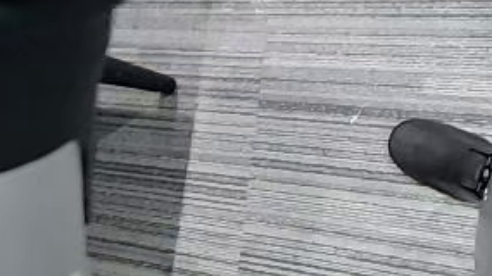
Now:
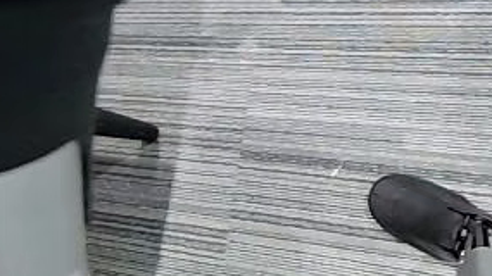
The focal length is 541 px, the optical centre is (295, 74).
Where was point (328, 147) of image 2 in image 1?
[347, 94]
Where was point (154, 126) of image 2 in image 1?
[172, 78]
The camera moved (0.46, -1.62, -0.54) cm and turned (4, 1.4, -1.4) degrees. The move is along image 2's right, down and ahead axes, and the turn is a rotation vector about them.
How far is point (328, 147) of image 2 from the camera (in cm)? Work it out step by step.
Match in image 1: (347, 94)
Lens distortion: small
Without the rotation = (347, 94) rotated by (-4, -1.4, 1.4) degrees = (333, 133)
Disparity in y = 133 - 147 = -14 px
Pixels from centre = 133 - 74 = 59 px
Depth = (focal length · move down - pixels from centre · move ahead) / disparity = (541 · (-1.62) - 59 · (-0.54)) / (-14) = (-876.42 - (-31.86)) / (-14) = -844.56 / (-14) = 60.3 cm
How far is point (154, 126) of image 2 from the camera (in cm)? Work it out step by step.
Match in image 1: (172, 78)
Lens distortion: small
Without the rotation = (172, 78) rotated by (-4, -1.4, 1.4) degrees = (157, 113)
Disparity in y = 113 - 126 = -13 px
Pixels from centre = 113 - 74 = 39 px
Depth = (focal length · move down - pixels from centre · move ahead) / disparity = (541 · (-1.62) - 39 · (-0.54)) / (-13) = (-876.42 - (-21.06)) / (-13) = -855.36 / (-13) = 65.8 cm
